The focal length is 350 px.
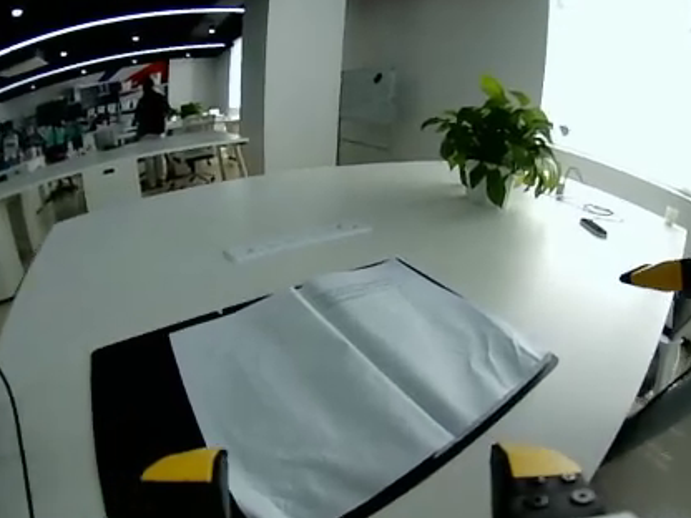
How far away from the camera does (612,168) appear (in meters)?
1.733

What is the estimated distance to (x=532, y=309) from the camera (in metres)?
0.463

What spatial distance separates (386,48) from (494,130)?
2.978 meters

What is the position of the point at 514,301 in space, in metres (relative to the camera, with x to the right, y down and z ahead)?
(0.254, 0.060, 0.482)

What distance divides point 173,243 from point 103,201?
1.796 meters

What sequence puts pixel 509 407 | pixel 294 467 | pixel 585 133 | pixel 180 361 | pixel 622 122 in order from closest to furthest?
pixel 294 467 < pixel 509 407 < pixel 180 361 < pixel 622 122 < pixel 585 133

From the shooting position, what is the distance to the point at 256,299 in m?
0.466

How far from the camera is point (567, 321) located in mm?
435

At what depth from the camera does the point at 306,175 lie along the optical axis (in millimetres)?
1170

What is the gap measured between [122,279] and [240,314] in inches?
10.22

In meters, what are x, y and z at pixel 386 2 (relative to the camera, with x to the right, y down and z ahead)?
(0.397, -2.788, 3.014)

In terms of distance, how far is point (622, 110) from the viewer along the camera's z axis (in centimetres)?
160.7

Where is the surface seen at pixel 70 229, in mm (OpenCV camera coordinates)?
(-752, -99, 738)

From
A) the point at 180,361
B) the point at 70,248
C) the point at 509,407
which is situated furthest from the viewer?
the point at 70,248

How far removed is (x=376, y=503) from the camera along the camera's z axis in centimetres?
21.4

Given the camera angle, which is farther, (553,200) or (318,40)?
(318,40)

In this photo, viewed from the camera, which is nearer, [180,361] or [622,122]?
[180,361]

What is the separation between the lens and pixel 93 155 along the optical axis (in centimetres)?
226.7

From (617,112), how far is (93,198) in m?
3.455

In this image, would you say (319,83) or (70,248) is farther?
(319,83)

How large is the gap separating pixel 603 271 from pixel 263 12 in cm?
296.3

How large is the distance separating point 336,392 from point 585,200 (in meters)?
1.423

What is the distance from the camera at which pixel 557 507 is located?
56mm
